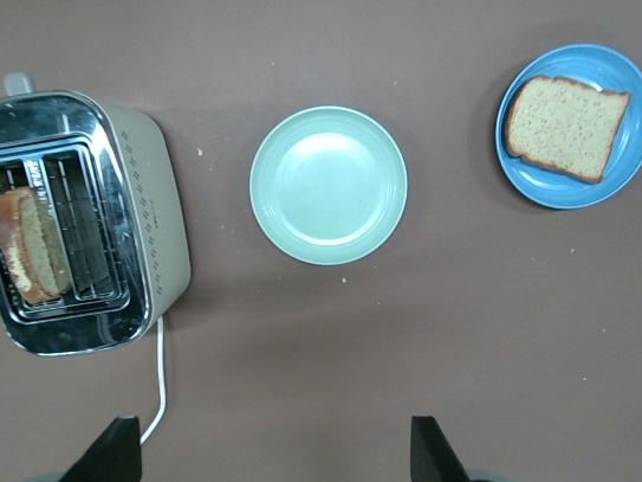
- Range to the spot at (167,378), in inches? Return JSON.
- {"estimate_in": 25.3}
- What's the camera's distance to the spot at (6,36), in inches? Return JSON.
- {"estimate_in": 22.1}
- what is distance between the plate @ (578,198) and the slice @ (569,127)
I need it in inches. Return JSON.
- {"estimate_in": 3.6}
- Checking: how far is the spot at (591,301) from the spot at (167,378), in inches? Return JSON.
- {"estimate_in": 23.9}
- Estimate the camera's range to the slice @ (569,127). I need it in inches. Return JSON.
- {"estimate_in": 22.7}
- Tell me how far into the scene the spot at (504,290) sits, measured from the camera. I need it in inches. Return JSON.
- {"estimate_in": 25.1}
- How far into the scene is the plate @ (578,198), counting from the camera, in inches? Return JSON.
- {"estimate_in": 23.7}
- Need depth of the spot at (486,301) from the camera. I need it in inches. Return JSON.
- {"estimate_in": 25.2}
